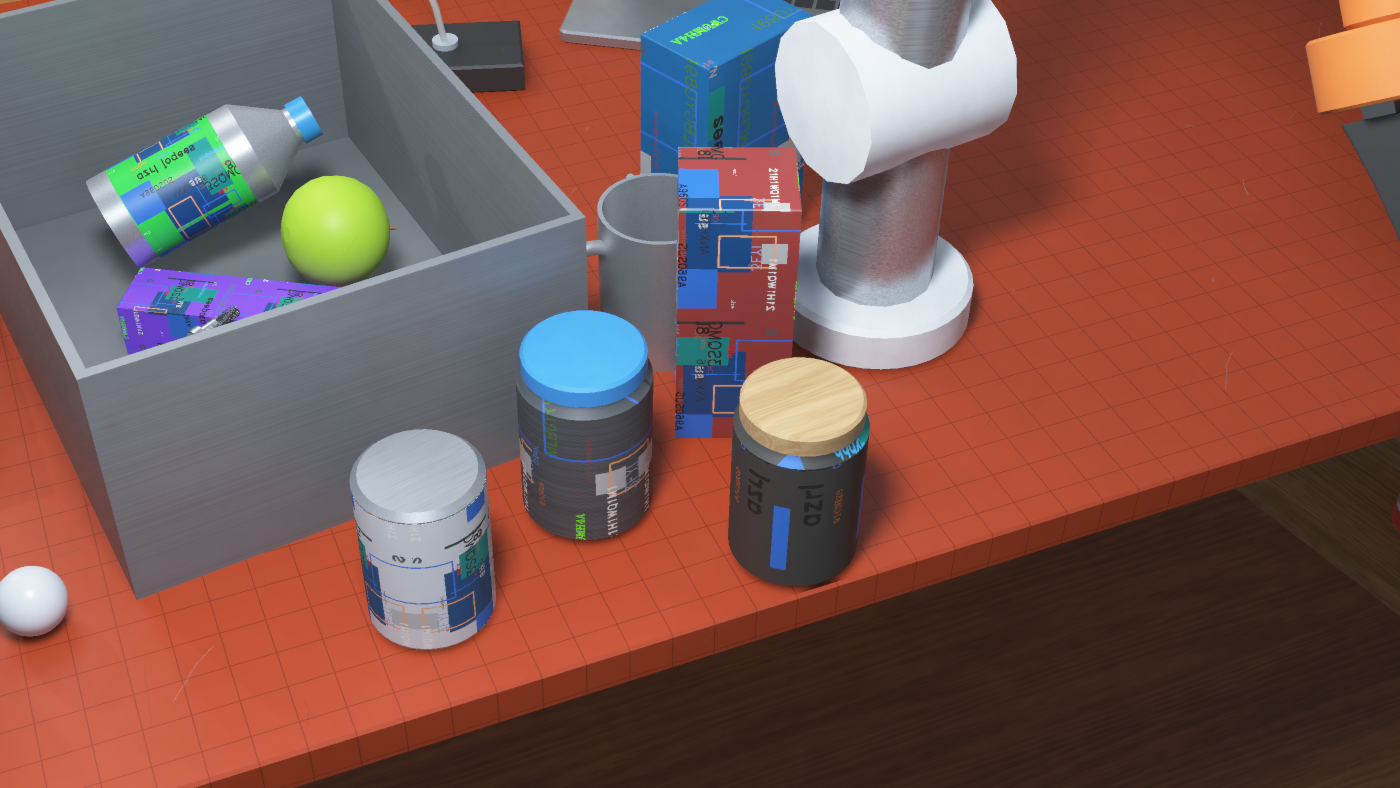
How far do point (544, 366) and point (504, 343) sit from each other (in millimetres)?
65

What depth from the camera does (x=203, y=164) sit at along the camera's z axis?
3.925 ft

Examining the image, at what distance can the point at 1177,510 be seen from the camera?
234.6 centimetres

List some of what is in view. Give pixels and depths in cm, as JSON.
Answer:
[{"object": "ball", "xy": [32, 601], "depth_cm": 100.5}, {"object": "jar", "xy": [585, 424], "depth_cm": 102.6}]

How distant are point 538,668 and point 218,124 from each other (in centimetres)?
44.7

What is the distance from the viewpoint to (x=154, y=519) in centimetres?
102.3

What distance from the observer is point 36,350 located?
1093 millimetres

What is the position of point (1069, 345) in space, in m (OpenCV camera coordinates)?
(0.256, -0.034, 1.247)

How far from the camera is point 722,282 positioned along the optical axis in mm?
1083

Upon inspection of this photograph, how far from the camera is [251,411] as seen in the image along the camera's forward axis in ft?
3.325

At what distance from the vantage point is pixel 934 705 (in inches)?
82.47

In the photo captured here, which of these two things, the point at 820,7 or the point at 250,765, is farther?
the point at 820,7

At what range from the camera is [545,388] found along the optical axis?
1021 millimetres

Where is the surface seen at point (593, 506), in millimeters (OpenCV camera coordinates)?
(-63, 67, 1070)

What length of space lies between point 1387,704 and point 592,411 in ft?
4.702

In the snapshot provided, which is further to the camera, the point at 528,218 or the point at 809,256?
the point at 809,256

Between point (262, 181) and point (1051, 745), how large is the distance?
1219mm

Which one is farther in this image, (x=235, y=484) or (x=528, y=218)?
(x=528, y=218)
